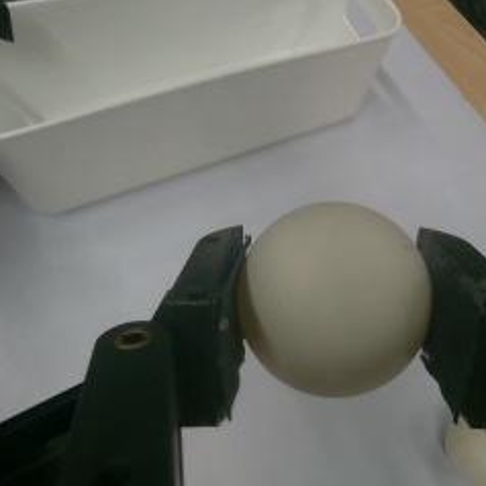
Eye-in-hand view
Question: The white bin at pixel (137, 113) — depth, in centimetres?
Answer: 25.2 centimetres.

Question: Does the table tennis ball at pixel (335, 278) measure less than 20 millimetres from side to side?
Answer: No.

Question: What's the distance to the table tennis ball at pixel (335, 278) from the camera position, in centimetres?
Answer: 8.3 centimetres.

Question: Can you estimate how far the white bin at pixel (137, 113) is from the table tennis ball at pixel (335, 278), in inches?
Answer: 8.2 inches.

